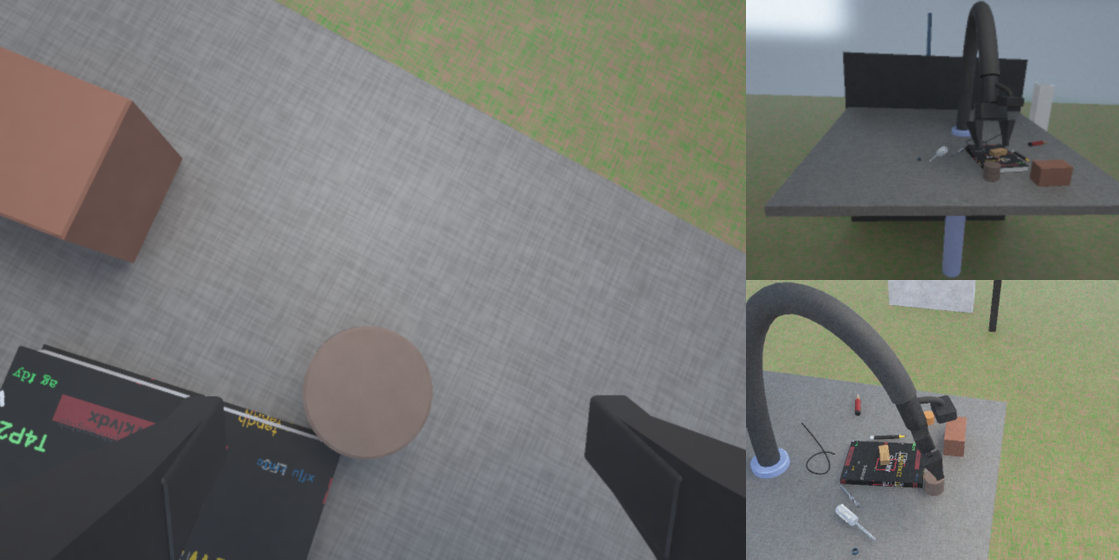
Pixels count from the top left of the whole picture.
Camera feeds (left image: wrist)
Input: the depth at the cylinder @ (367, 392)? Report lengths in cm.
Output: Maybe 16.6 cm.
Input: From the camera, how far is point (99, 135)? Report lengths in cm.
Output: 15.5 cm from the camera.
Input: Does point (677, 59) appear closer to the camera than the block @ (79, 159) in this picture?
Output: no
Input: In this picture, how far from the camera is point (586, 399)? Report lengths in cm.
Output: Close to 21.9 cm.
Input: camera to point (464, 437) distance pls
Report lengths in cm.
Output: I'd say 21.1 cm.
